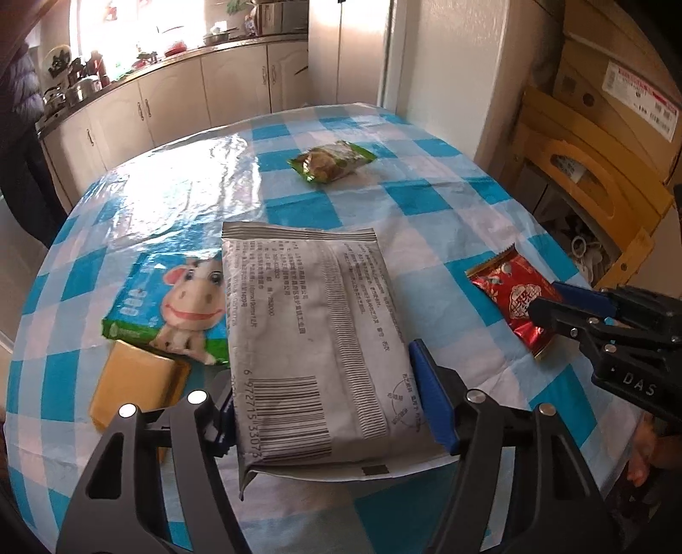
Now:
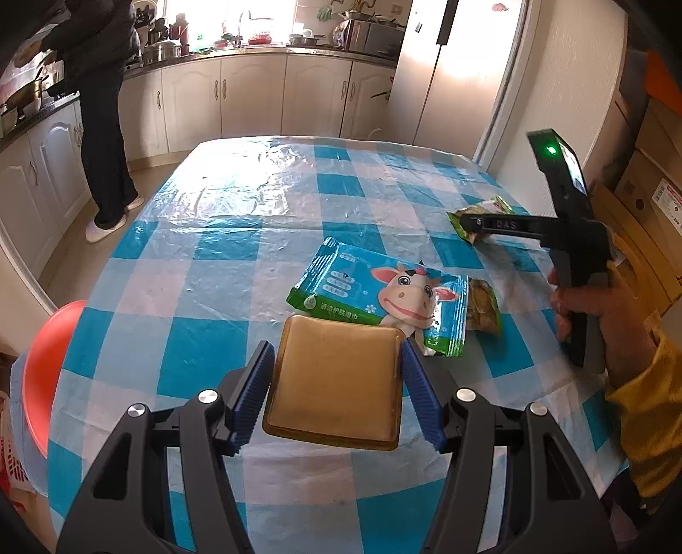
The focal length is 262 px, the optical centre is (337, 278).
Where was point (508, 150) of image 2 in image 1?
[411, 83]
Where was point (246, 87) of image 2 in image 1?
[167, 99]
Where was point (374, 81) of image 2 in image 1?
[294, 58]
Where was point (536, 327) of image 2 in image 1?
[428, 294]
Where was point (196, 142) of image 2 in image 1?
hidden
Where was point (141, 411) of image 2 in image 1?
on the gripper
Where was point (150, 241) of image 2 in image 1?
[44, 294]
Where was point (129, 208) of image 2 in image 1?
hidden
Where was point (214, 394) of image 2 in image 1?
on the gripper
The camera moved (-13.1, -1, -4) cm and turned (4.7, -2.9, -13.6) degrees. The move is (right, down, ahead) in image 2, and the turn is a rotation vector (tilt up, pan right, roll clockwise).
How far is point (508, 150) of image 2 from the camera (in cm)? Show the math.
Match in image 1: (411, 83)
Lens distortion: too large to triangulate
Depth by eye ≈ 40.7 cm
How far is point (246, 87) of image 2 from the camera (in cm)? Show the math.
Match in image 1: (167, 99)
Lens distortion: too large to triangulate
Depth by eye ≈ 121.1 cm
